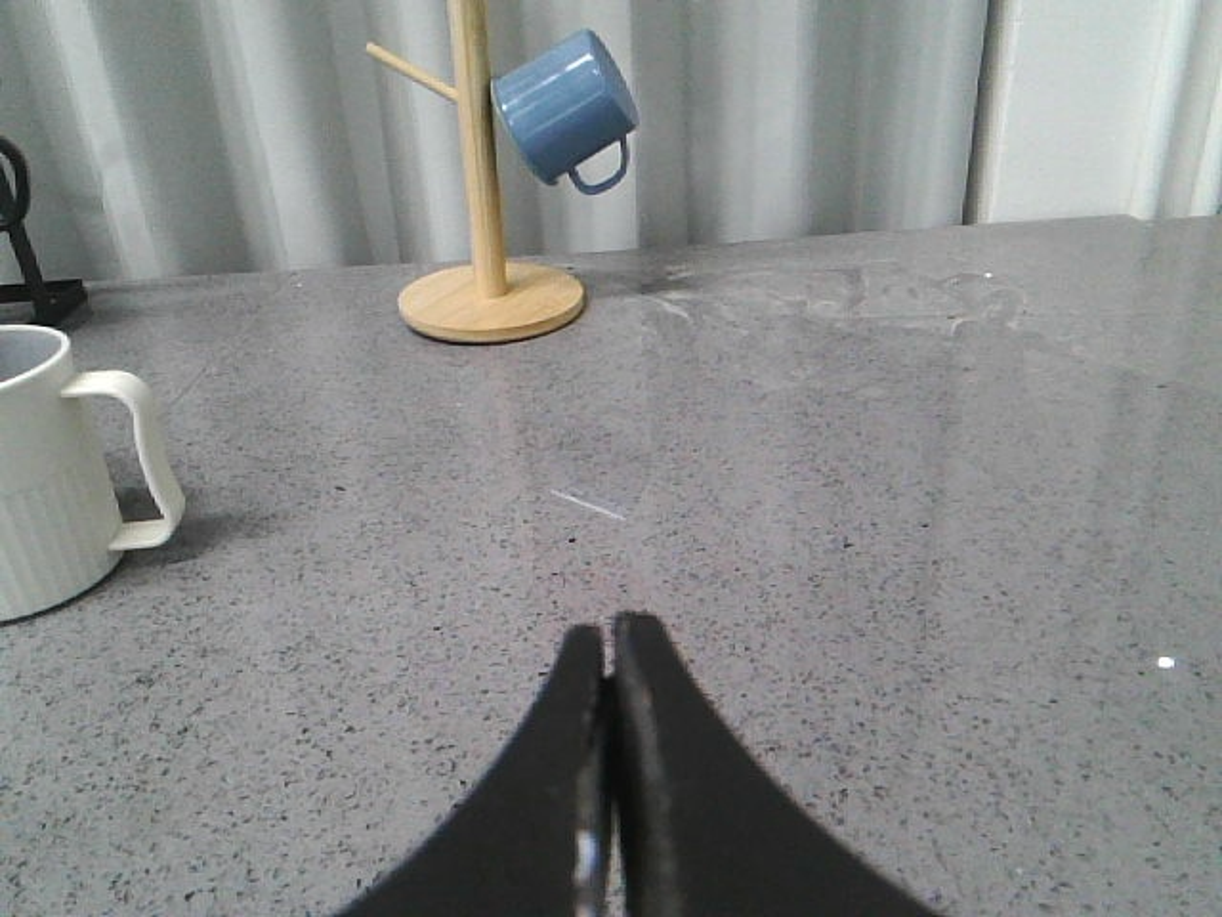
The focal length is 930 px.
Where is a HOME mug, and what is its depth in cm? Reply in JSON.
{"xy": [566, 106], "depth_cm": 54.9}
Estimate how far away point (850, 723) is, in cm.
29.0
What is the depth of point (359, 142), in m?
0.746
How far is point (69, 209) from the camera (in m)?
0.751
